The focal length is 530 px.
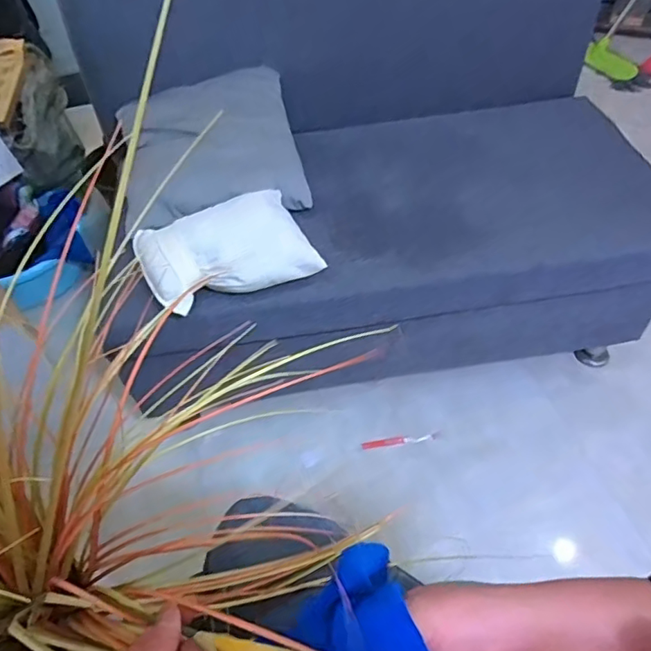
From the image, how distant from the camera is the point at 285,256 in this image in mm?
877

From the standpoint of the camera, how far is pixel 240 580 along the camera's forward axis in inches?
15.95

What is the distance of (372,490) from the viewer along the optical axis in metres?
1.116

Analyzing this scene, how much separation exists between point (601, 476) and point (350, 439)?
0.529 meters

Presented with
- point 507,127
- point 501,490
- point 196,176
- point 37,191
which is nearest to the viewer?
point 196,176

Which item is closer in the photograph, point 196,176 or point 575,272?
point 196,176

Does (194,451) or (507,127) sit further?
(507,127)

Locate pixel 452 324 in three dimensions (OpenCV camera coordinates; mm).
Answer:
(271, -2, 1139)

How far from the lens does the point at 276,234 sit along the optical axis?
0.881m

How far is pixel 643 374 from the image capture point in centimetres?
123.5

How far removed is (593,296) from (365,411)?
0.558 meters

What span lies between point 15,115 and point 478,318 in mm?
1219

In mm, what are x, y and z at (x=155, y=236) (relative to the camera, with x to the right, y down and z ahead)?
(-278, -146, 874)

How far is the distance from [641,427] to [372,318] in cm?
66.5

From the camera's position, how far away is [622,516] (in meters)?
1.066

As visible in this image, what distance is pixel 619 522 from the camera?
1.063 m

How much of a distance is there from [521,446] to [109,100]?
3.814 feet

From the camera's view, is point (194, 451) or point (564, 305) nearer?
point (194, 451)

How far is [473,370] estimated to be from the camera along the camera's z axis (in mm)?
1198

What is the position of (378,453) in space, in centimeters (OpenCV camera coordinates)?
(11.7, 28.3, 118.3)

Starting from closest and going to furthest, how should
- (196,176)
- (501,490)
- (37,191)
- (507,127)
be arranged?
(196,176) < (501,490) < (507,127) < (37,191)

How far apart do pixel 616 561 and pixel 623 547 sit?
0.031 meters

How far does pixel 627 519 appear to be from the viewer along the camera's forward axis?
106.5cm
